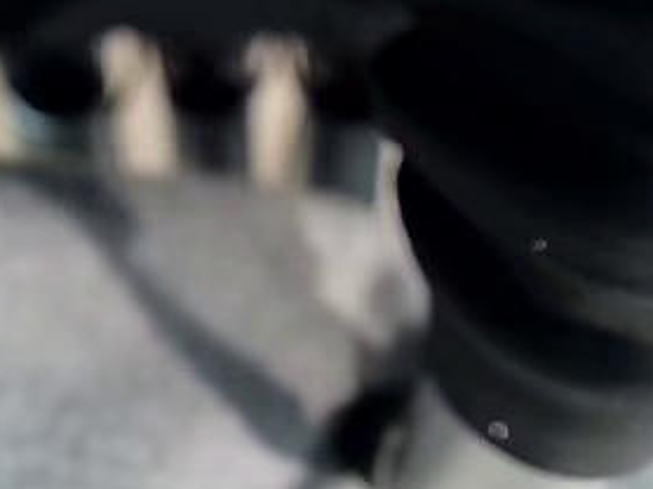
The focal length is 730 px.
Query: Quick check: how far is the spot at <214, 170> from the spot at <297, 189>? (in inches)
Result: 0.6 inches
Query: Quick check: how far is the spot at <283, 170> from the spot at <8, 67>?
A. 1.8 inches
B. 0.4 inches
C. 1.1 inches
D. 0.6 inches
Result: A
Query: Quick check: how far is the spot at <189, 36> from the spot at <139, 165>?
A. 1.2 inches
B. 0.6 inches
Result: A
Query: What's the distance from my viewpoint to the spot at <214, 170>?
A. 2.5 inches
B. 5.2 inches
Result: B
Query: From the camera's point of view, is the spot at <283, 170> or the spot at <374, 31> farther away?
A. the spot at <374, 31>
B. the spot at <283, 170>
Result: B
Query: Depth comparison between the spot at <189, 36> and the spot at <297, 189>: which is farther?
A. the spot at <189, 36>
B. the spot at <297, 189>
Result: B
